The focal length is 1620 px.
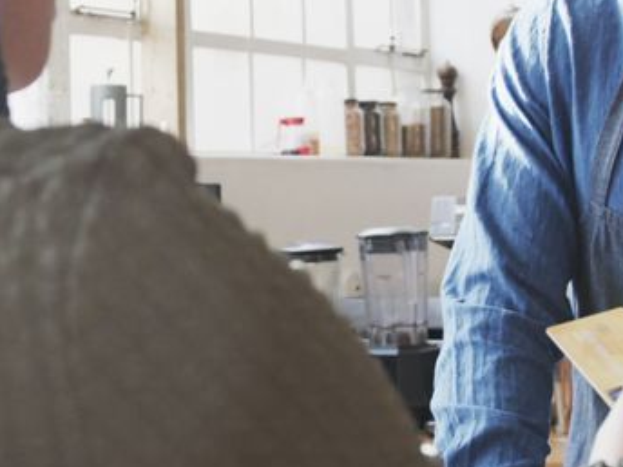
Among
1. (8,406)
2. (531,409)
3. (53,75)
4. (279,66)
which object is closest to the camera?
(8,406)

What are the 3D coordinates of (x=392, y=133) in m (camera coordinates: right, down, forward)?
(0.28, -0.35, 5.61)

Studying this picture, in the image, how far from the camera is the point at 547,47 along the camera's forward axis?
183 cm

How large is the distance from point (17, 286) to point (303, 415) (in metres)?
0.13

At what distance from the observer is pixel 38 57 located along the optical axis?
84 cm

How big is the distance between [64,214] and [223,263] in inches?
2.7

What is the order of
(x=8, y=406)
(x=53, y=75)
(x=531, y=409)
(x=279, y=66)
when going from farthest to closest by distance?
(x=279, y=66)
(x=53, y=75)
(x=531, y=409)
(x=8, y=406)

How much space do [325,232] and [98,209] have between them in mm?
4437

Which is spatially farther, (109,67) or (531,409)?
(109,67)

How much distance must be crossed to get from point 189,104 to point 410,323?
1460mm

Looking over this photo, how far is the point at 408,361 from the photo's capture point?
356 cm

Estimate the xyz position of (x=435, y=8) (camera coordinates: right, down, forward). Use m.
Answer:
(0.47, -0.86, 6.17)

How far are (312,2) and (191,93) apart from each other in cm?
79

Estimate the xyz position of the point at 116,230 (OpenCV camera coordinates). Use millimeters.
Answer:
(-73, -1, 606)

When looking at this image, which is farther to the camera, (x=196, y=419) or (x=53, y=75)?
(x=53, y=75)

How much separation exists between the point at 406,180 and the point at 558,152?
3691mm

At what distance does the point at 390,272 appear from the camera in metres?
3.71

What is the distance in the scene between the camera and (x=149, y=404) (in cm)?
61

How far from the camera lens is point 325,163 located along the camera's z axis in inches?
199

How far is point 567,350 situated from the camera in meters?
1.36

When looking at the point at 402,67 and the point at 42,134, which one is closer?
the point at 42,134

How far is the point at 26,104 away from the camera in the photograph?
169 inches

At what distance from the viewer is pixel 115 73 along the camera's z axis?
470cm
